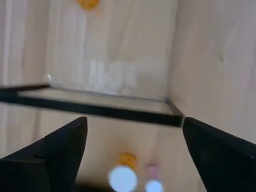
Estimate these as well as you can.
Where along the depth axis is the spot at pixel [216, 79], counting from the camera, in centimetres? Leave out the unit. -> 31.5
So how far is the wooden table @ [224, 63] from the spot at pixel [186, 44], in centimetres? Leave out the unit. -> 7.4
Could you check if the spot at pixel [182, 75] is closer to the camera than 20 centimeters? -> No
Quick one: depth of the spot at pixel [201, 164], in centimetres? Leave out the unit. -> 8.9
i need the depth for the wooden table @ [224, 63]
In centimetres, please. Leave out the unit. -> 31.2
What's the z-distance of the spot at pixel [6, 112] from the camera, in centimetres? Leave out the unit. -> 34.9
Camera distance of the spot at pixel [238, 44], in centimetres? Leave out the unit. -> 30.8
